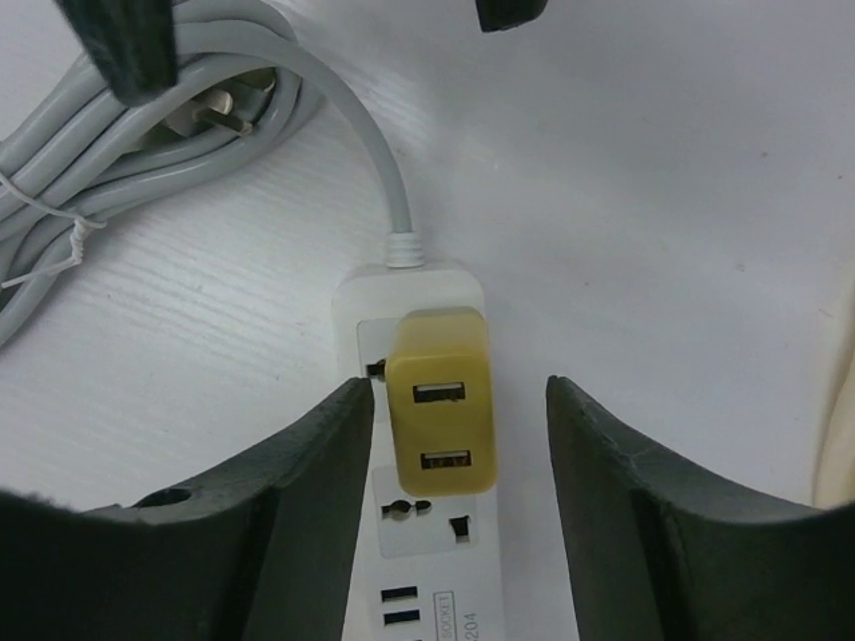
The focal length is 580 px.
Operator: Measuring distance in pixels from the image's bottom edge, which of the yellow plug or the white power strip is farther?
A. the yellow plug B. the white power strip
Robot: A. the yellow plug
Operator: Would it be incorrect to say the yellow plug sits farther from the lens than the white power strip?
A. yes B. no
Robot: A. yes
